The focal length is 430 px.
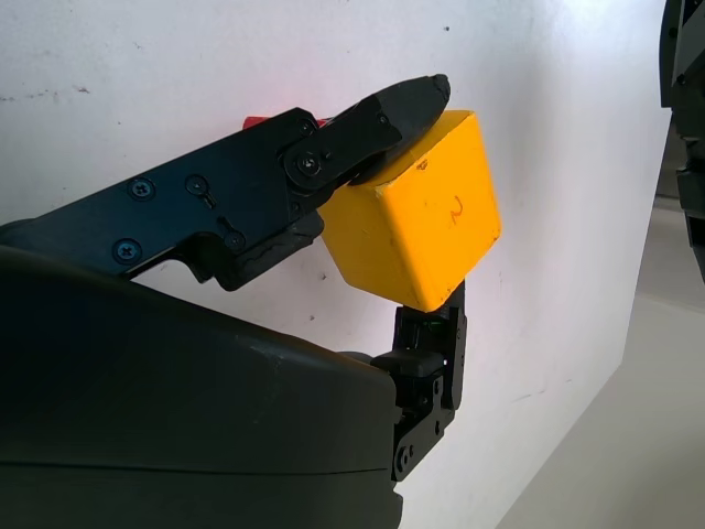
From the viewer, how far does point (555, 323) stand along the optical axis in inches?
21.20

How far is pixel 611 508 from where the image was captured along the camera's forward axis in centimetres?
73.6

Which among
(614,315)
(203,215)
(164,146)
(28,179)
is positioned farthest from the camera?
(614,315)

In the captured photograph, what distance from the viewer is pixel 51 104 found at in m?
0.15

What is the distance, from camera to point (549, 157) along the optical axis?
0.40 metres

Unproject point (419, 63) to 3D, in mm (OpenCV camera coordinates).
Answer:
(34, -121, 257)

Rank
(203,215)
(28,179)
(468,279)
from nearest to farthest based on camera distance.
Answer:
(203,215) < (28,179) < (468,279)

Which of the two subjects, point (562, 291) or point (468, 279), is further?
point (562, 291)

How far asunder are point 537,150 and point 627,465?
2.253ft

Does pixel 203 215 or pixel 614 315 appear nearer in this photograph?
pixel 203 215

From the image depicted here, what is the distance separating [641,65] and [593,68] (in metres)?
0.13

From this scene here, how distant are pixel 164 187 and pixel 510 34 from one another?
1.034 feet

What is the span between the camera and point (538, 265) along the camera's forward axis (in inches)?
17.86

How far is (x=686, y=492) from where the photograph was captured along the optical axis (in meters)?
0.77

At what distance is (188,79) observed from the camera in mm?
175

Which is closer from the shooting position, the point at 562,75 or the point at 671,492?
the point at 562,75

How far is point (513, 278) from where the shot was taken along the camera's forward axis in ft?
1.39

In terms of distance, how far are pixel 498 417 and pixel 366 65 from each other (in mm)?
419

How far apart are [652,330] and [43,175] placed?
3.588ft

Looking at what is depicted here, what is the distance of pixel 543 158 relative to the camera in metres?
0.40

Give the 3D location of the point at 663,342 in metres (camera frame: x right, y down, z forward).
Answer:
(0.650, 0.165, 0.923)

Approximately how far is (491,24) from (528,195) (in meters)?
0.16

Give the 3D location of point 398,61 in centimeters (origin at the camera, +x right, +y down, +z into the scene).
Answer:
(2.1, -11.7, 24.6)
